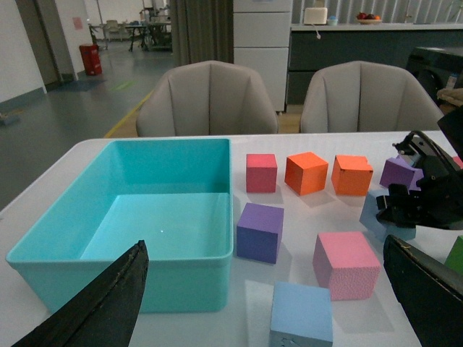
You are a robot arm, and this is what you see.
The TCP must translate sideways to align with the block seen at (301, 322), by 2.3 inches right.
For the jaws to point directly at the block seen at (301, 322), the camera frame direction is down.
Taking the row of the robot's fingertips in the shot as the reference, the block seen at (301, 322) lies below it.
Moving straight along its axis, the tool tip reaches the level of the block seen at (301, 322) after 3.6 inches.
